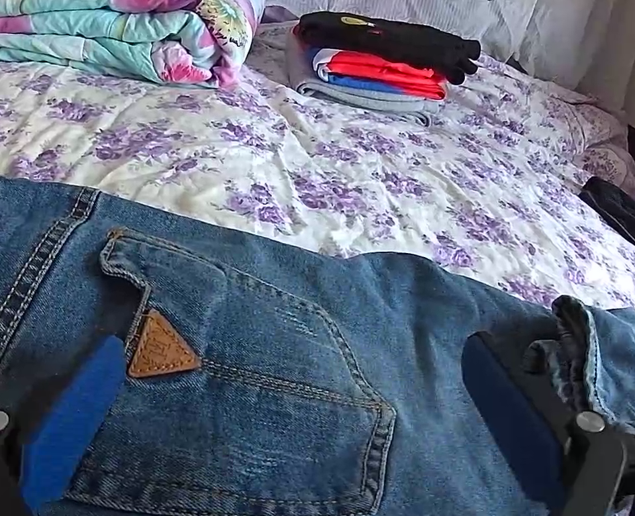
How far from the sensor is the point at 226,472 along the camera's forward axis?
10.6 centimetres

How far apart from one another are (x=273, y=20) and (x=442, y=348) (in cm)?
75.0

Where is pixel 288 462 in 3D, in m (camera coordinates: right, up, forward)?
(-0.008, -0.065, 0.118)

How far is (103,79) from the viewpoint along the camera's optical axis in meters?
0.352

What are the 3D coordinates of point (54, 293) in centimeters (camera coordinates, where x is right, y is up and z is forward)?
(-8.5, -1.3, 11.3)

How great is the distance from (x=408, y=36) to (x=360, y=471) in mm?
563

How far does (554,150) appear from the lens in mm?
732

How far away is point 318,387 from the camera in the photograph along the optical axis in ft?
0.480

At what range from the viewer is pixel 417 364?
18.5 cm

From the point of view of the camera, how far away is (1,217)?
0.385ft

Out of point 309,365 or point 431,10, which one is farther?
point 431,10

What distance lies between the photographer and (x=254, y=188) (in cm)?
27.1

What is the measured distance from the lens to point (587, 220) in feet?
1.661

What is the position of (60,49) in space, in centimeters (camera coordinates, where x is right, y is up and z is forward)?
(-28.2, 22.5, 34.0)

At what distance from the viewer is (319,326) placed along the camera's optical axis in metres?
0.170

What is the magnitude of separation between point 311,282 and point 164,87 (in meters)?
0.304

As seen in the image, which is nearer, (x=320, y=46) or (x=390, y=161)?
(x=390, y=161)

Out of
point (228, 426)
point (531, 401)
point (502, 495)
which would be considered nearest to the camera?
point (531, 401)

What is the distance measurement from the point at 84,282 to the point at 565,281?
37.2 centimetres

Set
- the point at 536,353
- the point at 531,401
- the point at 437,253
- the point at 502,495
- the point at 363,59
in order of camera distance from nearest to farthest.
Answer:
the point at 531,401 → the point at 502,495 → the point at 536,353 → the point at 437,253 → the point at 363,59

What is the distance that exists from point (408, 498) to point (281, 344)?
2.98 inches

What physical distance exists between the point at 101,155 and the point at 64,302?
0.172 m

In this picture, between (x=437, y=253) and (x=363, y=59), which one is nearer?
(x=437, y=253)
